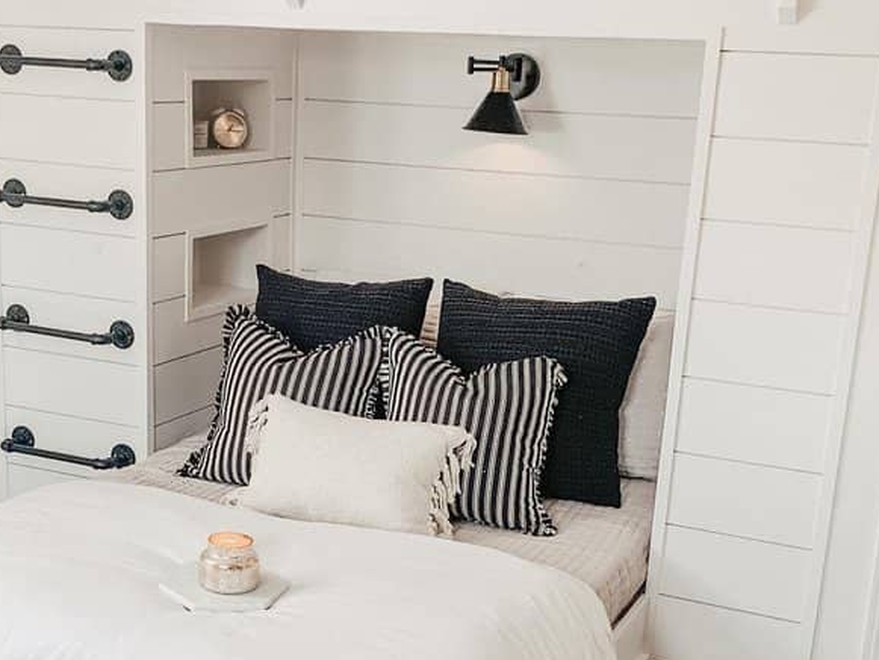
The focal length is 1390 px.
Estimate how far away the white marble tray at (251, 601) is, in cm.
240.4
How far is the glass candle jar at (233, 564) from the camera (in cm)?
240.8
